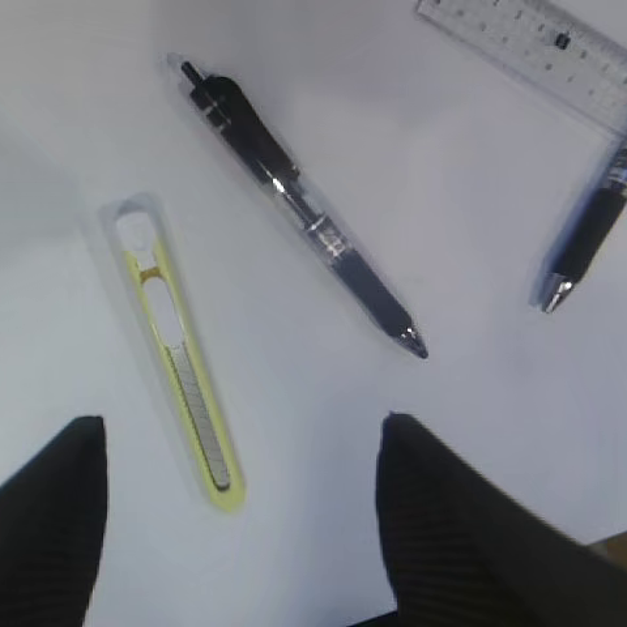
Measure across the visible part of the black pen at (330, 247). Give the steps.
Actual size: about 13.4 cm
Edges: (200, 73), (407, 349)
Size in the image = sqrt((407 - 200)^2 + (349 - 73)^2) = 345 px
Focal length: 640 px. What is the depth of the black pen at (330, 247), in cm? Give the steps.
Distance from the camera = focal length * actual size / size in the image = 640 * 13.4 / 345 = 24.9 cm
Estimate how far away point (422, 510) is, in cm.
9.6
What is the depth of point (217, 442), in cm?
25.9
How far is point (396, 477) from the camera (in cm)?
10.8
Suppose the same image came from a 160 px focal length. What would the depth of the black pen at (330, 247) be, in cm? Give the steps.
Distance from the camera = focal length * actual size / size in the image = 160 * 13.4 / 345 = 6.2 cm
